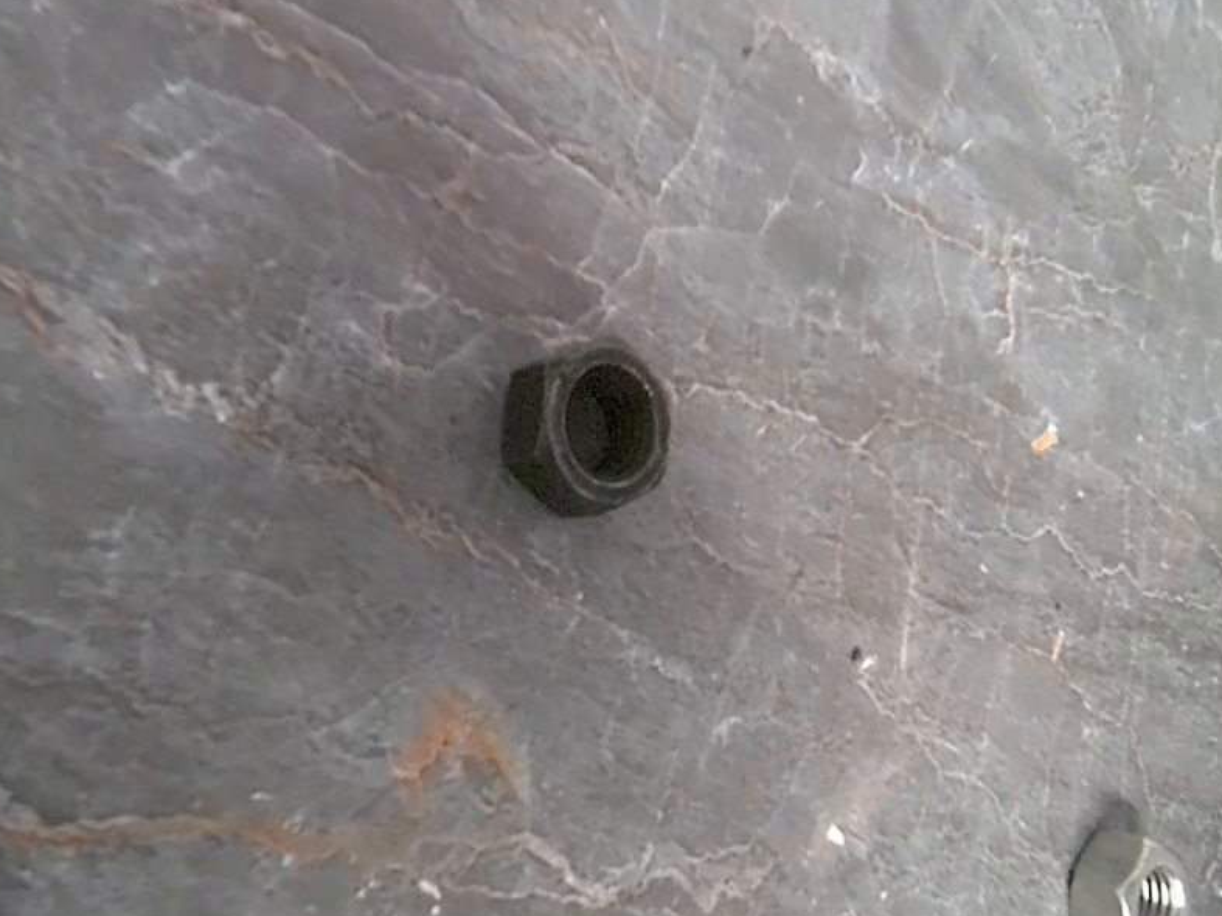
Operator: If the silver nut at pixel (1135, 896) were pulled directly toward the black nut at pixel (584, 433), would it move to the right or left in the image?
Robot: left
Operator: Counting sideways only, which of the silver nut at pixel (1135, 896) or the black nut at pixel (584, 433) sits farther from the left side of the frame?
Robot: the silver nut
